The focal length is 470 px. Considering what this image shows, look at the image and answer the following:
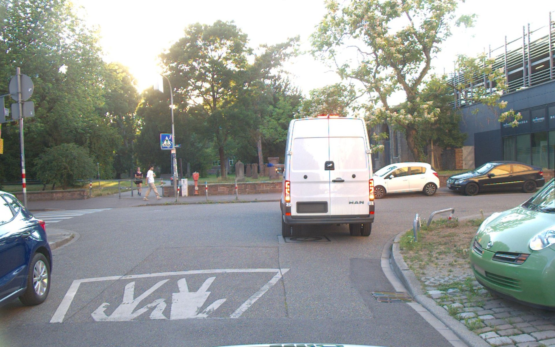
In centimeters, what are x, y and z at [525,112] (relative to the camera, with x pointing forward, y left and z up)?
(3128, -1632, 375)

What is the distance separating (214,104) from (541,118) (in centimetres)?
2851

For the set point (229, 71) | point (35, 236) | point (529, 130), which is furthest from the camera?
point (229, 71)

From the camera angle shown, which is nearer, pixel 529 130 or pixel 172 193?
pixel 172 193

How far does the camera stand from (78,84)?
2749 centimetres

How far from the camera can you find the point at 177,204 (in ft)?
73.8

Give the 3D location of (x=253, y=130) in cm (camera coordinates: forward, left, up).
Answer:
(4953, 305, 410)

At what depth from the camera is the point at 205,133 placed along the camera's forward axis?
41789mm

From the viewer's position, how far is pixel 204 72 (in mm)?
41389

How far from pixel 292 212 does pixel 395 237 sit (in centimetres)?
257

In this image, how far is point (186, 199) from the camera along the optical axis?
2415cm

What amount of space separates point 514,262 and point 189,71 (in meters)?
38.9

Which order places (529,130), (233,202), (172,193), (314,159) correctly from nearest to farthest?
(314,159) → (233,202) → (172,193) → (529,130)

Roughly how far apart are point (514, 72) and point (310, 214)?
36.5 m

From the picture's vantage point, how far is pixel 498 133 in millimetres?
34926

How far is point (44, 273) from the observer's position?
5.83 m

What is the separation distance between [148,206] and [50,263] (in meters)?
16.1

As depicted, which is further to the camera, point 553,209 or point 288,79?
point 288,79

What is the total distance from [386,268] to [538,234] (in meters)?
2.97

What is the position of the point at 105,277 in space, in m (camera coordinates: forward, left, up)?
(7.05, 2.67, -1.54)

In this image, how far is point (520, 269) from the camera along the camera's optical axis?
471 centimetres

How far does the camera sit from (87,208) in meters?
23.1

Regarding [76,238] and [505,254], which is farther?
[76,238]
